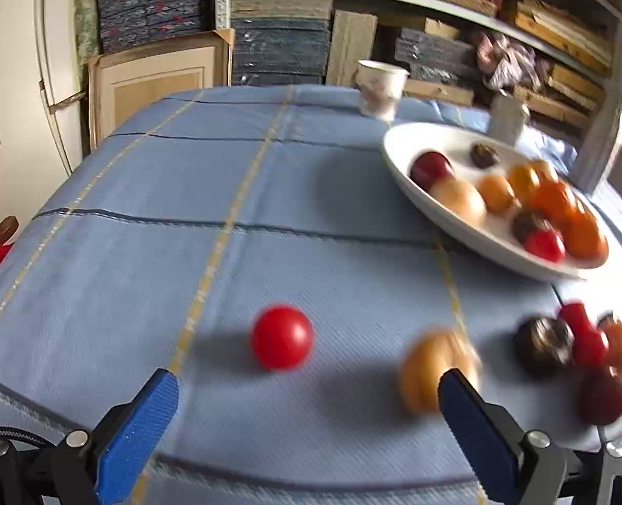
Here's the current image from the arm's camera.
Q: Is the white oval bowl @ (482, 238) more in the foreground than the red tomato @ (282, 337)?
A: No.
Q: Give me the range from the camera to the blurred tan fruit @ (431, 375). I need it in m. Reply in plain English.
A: The blurred tan fruit @ (431, 375) sits 0.122 metres from the camera.
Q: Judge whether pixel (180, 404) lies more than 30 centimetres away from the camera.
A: No.
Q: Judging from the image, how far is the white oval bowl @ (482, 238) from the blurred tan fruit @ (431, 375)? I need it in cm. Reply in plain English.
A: As the crow flies, the white oval bowl @ (482, 238) to the blurred tan fruit @ (431, 375) is 10.7 centimetres.
